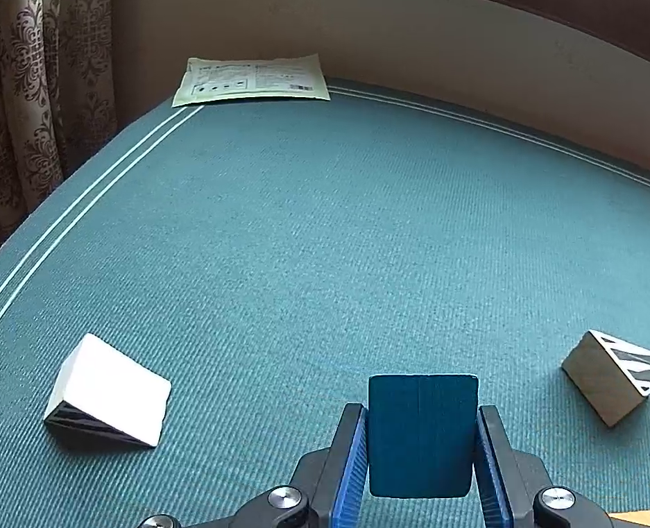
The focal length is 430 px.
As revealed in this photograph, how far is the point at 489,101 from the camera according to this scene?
0.418m

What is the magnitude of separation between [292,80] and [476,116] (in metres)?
0.186

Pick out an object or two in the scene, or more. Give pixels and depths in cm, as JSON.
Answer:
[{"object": "white wedge", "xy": [109, 401], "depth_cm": 14.0}, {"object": "green mat", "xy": [348, 224], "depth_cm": 24.9}, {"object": "teal block", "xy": [422, 436], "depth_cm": 10.5}, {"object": "printed sheet", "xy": [251, 78], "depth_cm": 39.1}]

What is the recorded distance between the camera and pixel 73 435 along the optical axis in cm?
14.5

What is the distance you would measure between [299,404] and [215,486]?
0.156 feet

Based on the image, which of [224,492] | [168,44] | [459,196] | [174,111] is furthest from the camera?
[168,44]

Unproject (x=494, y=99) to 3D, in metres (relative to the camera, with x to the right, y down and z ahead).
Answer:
(0.176, -0.184, 0.416)

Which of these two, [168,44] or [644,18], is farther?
[168,44]

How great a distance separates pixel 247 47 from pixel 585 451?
507mm

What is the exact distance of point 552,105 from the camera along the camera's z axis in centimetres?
39.5

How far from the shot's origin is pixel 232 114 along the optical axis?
1.134 ft

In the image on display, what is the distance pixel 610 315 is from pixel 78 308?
11.63 inches

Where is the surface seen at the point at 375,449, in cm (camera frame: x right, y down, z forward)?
(1.2, 5.0, 10.8)

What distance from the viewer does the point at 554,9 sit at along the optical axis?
0.337 m

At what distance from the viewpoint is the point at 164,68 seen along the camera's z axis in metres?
0.501

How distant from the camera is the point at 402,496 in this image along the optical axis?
106 mm

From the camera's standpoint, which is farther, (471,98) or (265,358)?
(471,98)

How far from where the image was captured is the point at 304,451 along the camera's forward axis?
0.150 metres
